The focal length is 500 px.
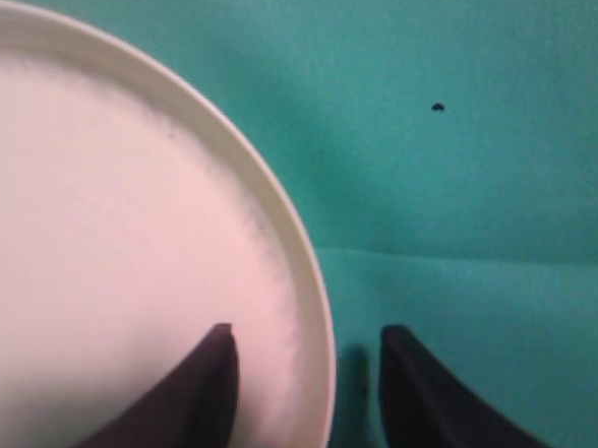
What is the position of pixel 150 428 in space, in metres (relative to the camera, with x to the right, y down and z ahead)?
(-0.021, 0.029, 0.073)

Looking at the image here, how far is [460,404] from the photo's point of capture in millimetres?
82

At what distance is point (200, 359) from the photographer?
9.5 centimetres

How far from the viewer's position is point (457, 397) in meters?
0.085

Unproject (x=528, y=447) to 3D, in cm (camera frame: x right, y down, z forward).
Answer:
(3.2, 3.2, 7.1)

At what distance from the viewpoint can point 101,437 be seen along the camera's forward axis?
0.071 m

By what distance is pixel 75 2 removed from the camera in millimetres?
148

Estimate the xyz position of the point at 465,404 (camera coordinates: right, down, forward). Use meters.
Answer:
(0.027, 0.030, 0.082)

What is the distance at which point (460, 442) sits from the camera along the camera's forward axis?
2.82 inches

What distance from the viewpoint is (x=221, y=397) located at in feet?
0.320

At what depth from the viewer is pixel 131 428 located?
0.073 meters

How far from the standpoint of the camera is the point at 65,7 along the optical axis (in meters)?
0.149
